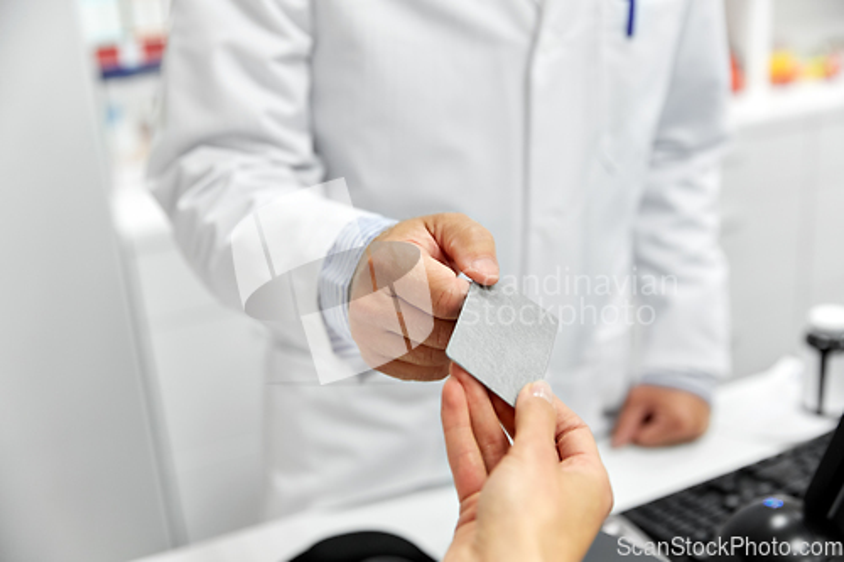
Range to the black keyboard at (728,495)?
The scene depth at the black keyboard at (728,495) is 129cm.

